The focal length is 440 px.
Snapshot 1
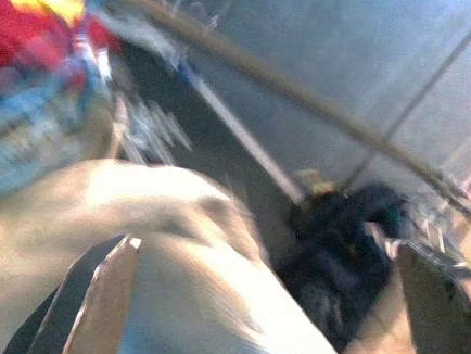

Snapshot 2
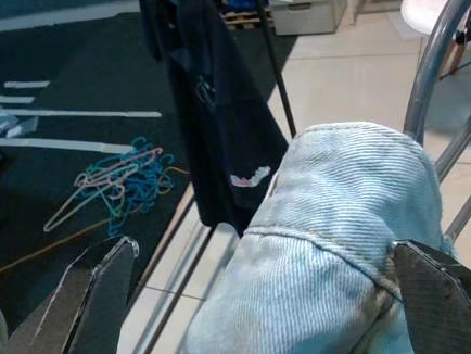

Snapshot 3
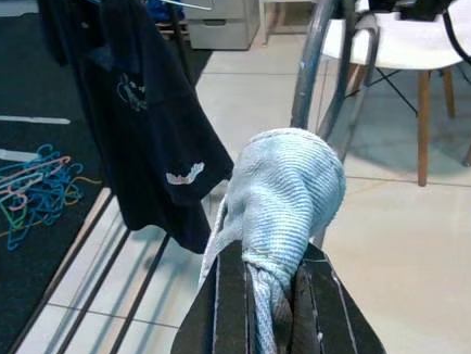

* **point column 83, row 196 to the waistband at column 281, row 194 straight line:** 124.9 centimetres
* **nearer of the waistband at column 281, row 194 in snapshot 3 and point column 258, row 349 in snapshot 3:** point column 258, row 349 in snapshot 3
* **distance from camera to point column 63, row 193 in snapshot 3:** 125.8 centimetres
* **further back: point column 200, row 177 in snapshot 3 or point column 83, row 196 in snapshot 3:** point column 83, row 196 in snapshot 3
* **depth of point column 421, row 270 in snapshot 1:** 9.8 centimetres
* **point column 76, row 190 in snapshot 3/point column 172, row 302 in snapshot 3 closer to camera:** point column 172, row 302 in snapshot 3
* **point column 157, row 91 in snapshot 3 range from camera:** 70.5 centimetres
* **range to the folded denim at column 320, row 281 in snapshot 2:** 11.8 centimetres
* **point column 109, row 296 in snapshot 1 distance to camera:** 8.7 centimetres
